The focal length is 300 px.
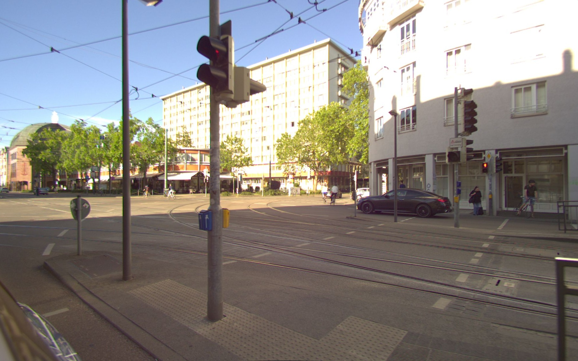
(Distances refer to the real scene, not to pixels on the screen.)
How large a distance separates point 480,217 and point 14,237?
71.3 feet

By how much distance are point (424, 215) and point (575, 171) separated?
7014 millimetres

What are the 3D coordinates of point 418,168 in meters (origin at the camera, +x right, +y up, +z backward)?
(10.15, 0.85, -22.82)

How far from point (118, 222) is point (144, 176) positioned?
36199mm

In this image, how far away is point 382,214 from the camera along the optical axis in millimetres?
15981

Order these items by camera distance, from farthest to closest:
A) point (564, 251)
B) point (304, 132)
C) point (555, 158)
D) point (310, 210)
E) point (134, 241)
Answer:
point (304, 132) > point (310, 210) > point (555, 158) > point (134, 241) > point (564, 251)

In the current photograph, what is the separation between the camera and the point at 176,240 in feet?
33.5

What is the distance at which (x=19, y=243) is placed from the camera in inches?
421

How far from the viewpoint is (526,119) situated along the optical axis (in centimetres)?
1504

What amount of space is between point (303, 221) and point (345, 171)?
65.2m

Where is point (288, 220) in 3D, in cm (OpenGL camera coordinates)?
(20, -211, -1589)

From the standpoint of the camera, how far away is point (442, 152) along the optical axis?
57.9ft

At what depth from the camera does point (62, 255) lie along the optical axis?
8.32 metres

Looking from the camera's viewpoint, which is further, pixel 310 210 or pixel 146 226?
pixel 310 210

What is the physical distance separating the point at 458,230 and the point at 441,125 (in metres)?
8.82

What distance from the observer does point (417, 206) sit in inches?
584

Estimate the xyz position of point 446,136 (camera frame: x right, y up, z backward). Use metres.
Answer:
(9.44, 2.42, -17.48)

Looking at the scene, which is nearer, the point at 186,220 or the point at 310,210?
the point at 186,220

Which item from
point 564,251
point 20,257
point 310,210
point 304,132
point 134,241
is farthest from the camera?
point 304,132

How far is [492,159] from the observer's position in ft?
52.3

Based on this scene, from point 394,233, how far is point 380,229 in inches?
35.2

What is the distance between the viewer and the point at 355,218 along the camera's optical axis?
16.3 m

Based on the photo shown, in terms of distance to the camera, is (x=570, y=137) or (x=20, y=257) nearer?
(x=20, y=257)
